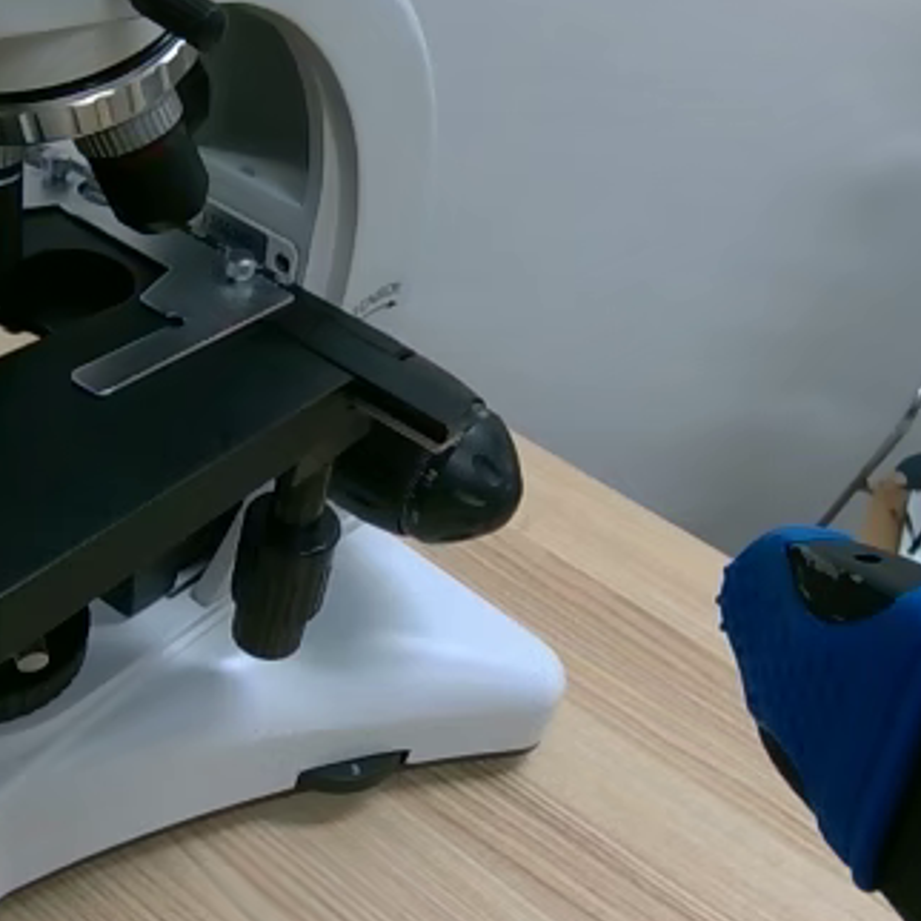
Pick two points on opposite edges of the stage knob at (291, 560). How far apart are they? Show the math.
Real size ≈ 2.6 cm
Endpoints: (239, 547), (331, 570)
Size in pixels = √((331 − 239)² + (570 − 547)²) = 95 px
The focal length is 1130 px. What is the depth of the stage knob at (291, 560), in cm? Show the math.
Depth = focal length × real size / size in pixels = 1130 × 2.6 / 95 = 30.9 cm
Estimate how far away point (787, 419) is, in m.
1.39
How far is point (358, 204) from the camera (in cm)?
28.5
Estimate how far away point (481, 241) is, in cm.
132.0
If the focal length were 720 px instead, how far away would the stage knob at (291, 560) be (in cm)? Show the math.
Depth = focal length × real size / size in pixels = 720 × 2.6 / 95 = 19.7 cm
